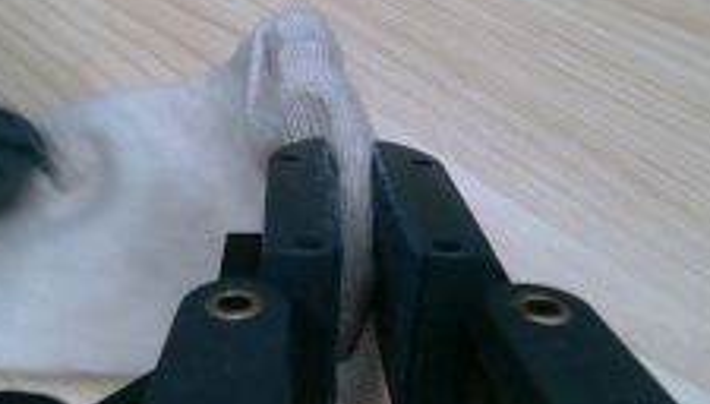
How far from the camera would you say the spot at (481, 260) is? Tell me briefly. Answer: Approximately 3.0 in.
How far does the spot at (272, 348) sit from the spot at (481, 260)? Answer in a sentence. Answer: It's about 1.0 in.
Guess how far the spot at (680, 231) is from the lens. Tell me briefly. Answer: Close to 7.0 in.
The spot at (272, 348) — depth? Tell me briefly. Answer: Looks like 2.5 in.
the depth at the spot at (664, 77)? Tell me briefly. Answer: Approximately 8.1 in.
Quick one: the spot at (99, 336) or the spot at (392, 288), which is farther out from the camera? Tell me briefly. Answer: Farther: the spot at (99, 336)
Tell me how far into the scene the spot at (102, 339) sits, measured from the camera. Tell me briefly. Answer: Roughly 6.0 in.
